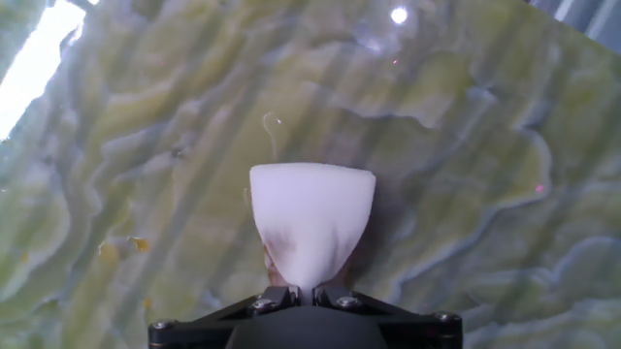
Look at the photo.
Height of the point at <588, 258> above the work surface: 0 mm.
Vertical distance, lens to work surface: 271 mm.
